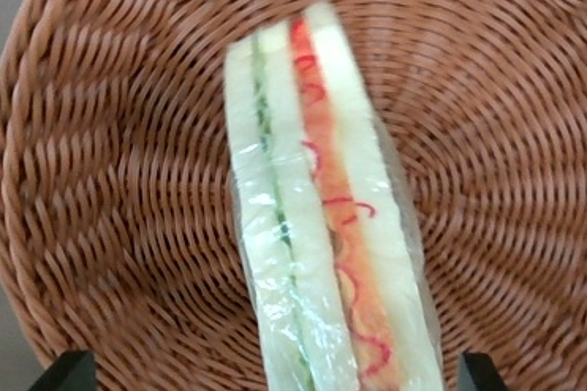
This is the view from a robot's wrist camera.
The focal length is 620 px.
Prompt: The basket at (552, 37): nearer than 200 mm to the end effector's fingertips?
A. Yes B. No
Response: A

